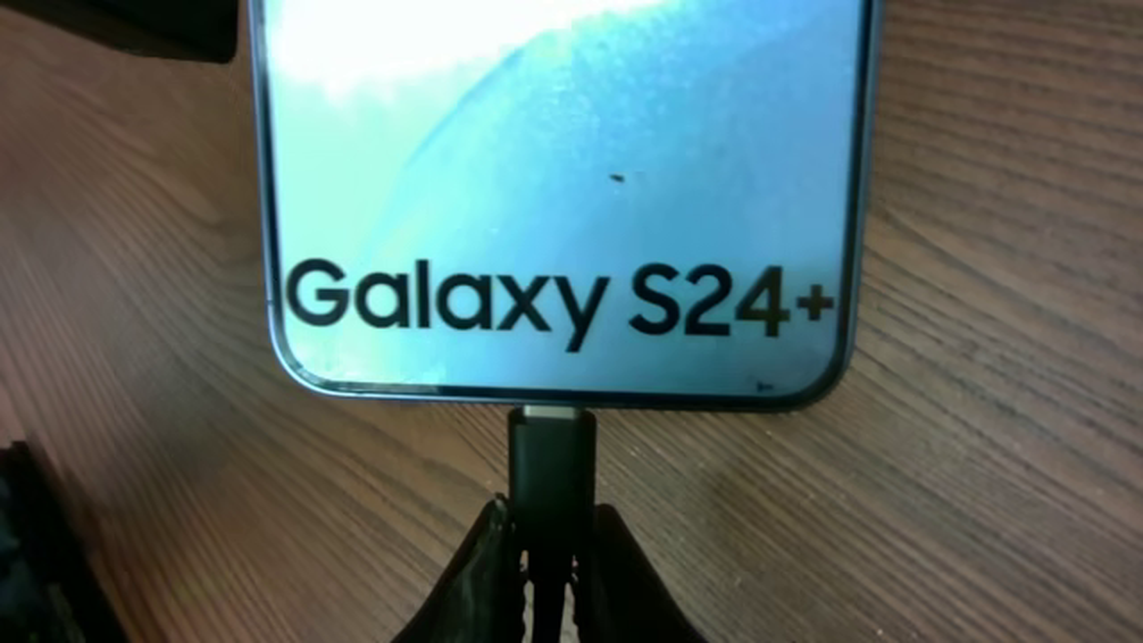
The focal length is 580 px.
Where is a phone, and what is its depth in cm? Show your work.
Position in the image: (565, 170)
Endpoints: (263, 204), (861, 204)
Size in the image = 861 - 263 = 598 px
Physical size ~ 7.3 cm
Depth = focal length * physical size / size in the image = 580 * 7.3 / 598 = 7.1 cm
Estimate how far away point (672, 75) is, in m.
0.066
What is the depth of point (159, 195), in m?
0.372
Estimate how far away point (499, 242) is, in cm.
7.2
